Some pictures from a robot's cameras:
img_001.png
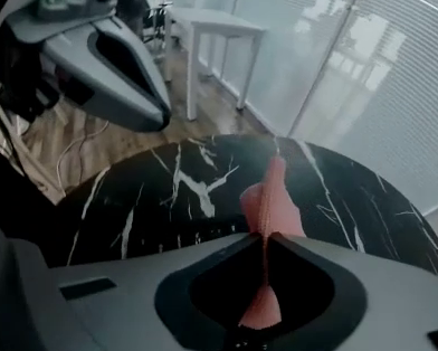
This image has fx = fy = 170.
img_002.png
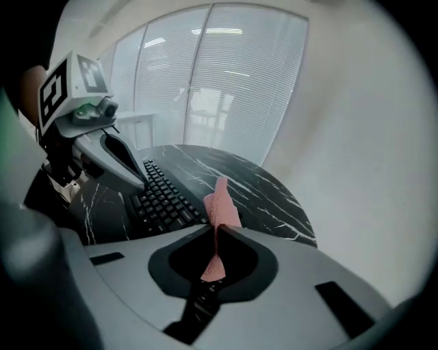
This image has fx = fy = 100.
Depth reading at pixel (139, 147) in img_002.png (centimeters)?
162.1 cm
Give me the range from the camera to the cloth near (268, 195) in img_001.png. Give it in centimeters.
11.3 cm
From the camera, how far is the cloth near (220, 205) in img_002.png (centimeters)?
11.6 cm
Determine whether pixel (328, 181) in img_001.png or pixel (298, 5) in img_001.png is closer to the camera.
pixel (328, 181) in img_001.png
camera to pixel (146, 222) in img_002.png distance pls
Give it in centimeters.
17.1 cm
